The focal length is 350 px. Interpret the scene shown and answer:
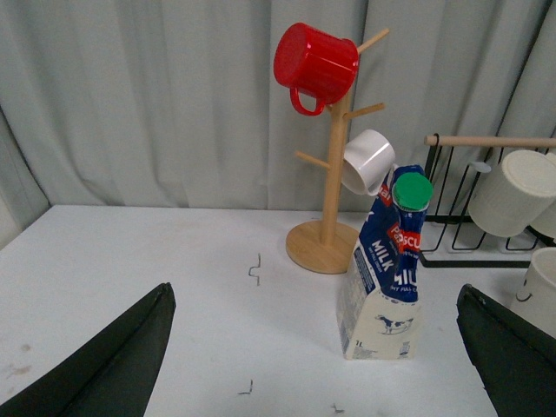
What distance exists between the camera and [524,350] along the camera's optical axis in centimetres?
7.6

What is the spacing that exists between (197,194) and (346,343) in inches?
14.59

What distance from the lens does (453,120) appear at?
53.4cm

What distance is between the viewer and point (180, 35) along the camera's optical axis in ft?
1.481

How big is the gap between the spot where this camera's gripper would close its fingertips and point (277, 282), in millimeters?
384

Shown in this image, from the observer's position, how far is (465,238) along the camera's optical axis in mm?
561

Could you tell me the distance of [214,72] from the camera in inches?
19.03

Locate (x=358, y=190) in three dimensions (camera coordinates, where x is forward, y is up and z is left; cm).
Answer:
(50.7, 3.4, -11.8)

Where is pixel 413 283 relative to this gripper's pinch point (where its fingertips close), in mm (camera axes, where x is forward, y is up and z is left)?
(194, -38, -107)

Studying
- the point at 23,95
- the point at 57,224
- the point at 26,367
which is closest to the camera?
the point at 26,367

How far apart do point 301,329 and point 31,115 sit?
0.504 meters

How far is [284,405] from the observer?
33.3 centimetres

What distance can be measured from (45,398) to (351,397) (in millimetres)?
337

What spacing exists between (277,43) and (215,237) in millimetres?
305

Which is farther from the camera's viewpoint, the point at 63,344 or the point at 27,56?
the point at 27,56

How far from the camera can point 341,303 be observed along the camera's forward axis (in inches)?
16.03

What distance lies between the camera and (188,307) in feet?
1.435

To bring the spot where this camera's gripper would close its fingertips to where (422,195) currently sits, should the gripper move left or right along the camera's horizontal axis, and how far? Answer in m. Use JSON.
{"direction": "right", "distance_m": 0.107}

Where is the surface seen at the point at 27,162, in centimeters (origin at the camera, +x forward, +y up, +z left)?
(58.0, 8.6, 42.3)

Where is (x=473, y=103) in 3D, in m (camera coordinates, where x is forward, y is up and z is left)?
(0.505, 0.162, -0.288)

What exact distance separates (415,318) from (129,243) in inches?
17.10

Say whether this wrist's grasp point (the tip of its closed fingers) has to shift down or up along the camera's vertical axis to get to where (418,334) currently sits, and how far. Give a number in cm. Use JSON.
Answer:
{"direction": "down", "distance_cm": 10.0}

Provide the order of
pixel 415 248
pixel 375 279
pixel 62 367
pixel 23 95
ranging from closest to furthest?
pixel 62 367, pixel 415 248, pixel 375 279, pixel 23 95

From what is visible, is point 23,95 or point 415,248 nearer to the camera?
point 415,248

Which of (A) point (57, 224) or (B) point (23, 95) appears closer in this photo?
(B) point (23, 95)

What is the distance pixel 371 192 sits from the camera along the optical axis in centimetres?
51.2

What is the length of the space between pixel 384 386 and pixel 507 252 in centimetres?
32.9
